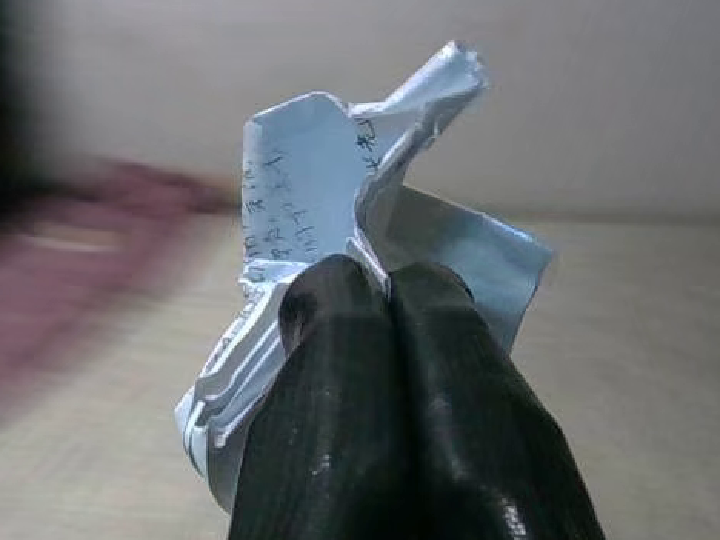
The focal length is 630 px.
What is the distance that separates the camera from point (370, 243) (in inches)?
5.05

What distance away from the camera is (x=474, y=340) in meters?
0.073

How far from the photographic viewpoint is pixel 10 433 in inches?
28.99

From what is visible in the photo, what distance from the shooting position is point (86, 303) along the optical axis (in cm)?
95.3

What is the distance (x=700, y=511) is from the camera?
581mm

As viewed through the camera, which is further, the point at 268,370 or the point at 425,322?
the point at 268,370

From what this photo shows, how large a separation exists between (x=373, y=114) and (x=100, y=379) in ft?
2.636

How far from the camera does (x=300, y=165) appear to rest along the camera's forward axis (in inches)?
5.26

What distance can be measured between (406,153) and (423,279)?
0.036 metres

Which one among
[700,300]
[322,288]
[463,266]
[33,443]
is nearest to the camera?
[322,288]

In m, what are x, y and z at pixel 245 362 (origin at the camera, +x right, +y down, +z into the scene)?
(-0.023, 0.018, 0.122)

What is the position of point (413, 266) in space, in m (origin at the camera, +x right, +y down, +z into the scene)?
(0.009, -0.001, 0.108)

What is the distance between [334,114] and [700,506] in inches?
23.82

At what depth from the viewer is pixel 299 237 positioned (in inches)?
5.39

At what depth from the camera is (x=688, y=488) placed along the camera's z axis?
0.605 m

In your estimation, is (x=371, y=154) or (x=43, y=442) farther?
(x=43, y=442)

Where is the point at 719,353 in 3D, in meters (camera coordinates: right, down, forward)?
(0.456, 0.105, 0.820)

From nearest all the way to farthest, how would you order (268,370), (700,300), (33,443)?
1. (268,370)
2. (33,443)
3. (700,300)

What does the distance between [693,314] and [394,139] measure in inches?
35.23

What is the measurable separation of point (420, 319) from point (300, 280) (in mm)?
30

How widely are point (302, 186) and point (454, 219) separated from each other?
0.035m

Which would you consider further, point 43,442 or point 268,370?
point 43,442

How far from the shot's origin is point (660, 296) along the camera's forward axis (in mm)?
933
